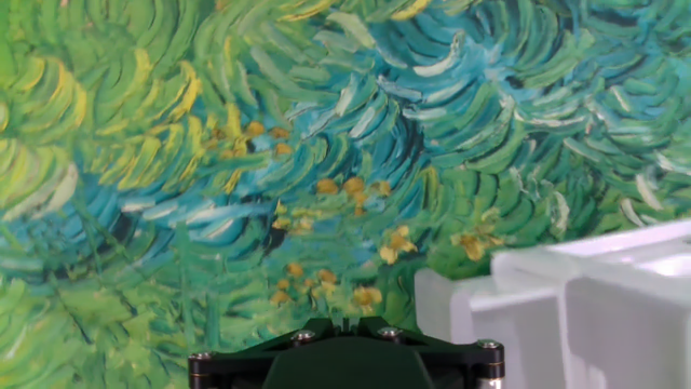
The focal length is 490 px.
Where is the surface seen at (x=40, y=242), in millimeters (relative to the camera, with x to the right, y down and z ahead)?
(-216, 29, 342)

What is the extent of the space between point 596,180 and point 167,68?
1.131ft

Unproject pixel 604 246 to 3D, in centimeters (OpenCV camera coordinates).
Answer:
(20.1, 3.6, 38.8)

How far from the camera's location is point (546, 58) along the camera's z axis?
0.39 meters

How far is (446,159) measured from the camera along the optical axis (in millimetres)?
382

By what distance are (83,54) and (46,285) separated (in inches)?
6.45

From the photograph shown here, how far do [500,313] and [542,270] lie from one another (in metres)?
0.06

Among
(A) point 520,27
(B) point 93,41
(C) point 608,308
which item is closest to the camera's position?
(C) point 608,308

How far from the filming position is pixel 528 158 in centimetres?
39.1

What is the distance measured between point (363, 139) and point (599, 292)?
192 mm

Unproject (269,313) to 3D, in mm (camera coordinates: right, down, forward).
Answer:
(-60, 84, 365)

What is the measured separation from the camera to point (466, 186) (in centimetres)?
38.5

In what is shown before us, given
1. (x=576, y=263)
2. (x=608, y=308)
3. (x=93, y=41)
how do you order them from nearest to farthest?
(x=608, y=308) → (x=576, y=263) → (x=93, y=41)

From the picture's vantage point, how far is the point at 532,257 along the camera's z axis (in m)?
0.36

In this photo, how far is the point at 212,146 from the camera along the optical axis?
1.173 ft

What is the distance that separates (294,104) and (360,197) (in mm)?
86

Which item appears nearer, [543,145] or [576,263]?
[576,263]

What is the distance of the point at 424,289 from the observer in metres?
0.35

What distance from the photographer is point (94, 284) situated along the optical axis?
0.35 metres

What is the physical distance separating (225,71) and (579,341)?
29.4 cm

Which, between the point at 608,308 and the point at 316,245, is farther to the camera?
the point at 316,245

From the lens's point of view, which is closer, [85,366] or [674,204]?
[85,366]

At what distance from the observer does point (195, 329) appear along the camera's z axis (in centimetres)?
35.6
